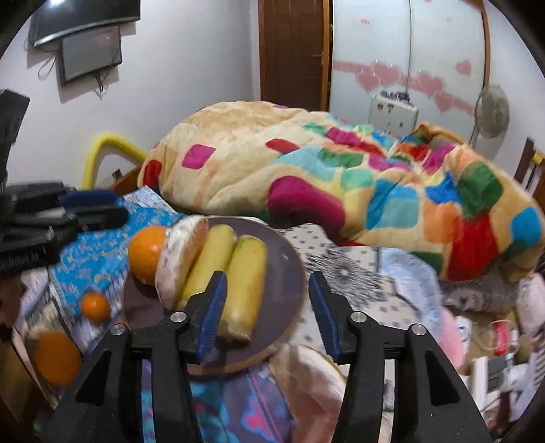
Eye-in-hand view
Q1. Estimate depth: pixel x=387, y=86. Give it in m. Digits only.
A1. 1.261

Q2. Find the distance between the big orange at x=148, y=256 and the camera. Give it in m. Digits only.
A2. 0.175

Q3. The big orange at x=148, y=256 and pixel x=219, y=66: distance? Give it in m. Digits only.
A3. 2.184

